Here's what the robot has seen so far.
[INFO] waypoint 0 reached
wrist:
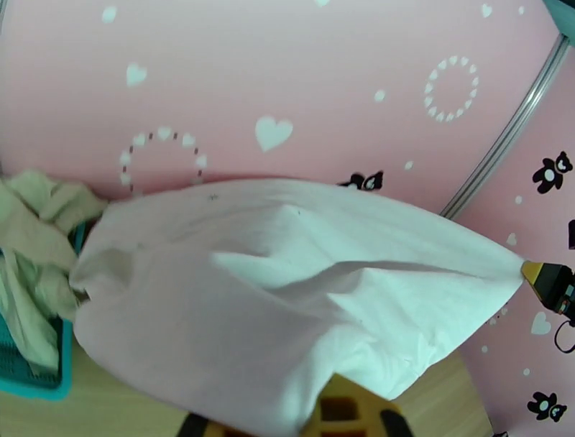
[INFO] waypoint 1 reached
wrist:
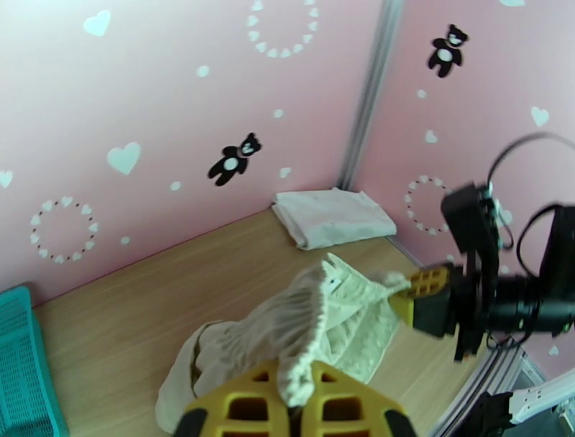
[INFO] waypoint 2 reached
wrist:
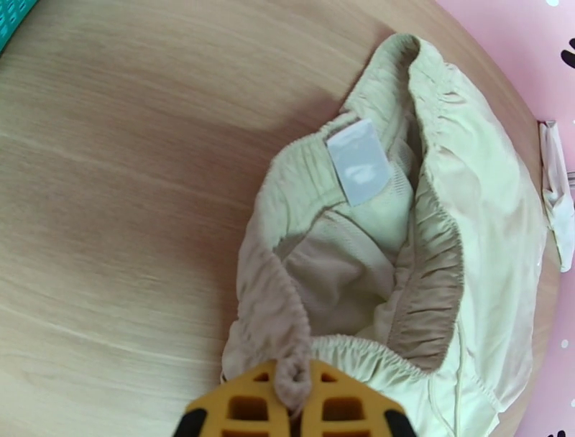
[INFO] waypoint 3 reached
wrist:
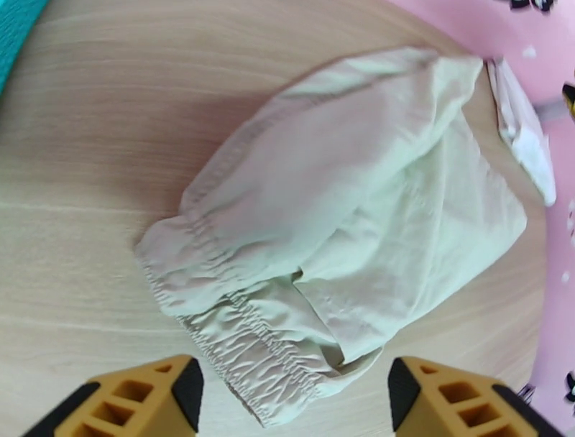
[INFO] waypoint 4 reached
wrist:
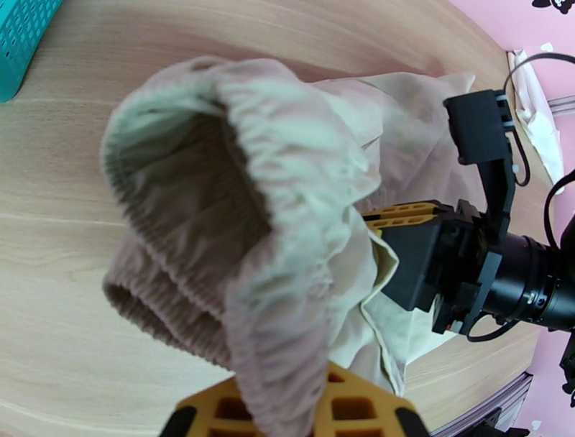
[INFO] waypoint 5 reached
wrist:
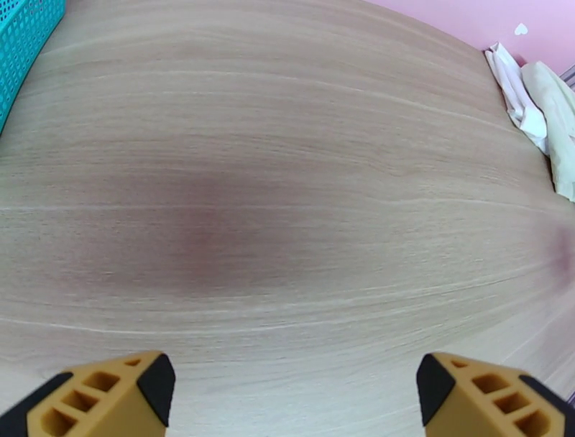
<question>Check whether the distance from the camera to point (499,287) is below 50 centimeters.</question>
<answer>Yes</answer>
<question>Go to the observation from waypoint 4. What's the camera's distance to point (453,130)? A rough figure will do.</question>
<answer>Depth: 15 centimeters.</answer>
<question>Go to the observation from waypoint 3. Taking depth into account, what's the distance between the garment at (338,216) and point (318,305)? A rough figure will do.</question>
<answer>Roughly 6 centimeters.</answer>
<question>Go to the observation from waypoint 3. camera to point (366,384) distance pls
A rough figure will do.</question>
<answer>Estimated at 27 centimeters.</answer>
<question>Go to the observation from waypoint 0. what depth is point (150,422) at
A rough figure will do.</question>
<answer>It's 33 centimeters away.</answer>
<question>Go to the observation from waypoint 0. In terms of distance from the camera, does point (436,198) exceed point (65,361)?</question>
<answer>Yes</answer>
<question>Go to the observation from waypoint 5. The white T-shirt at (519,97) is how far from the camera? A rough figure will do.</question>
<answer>Estimated at 35 centimeters.</answer>
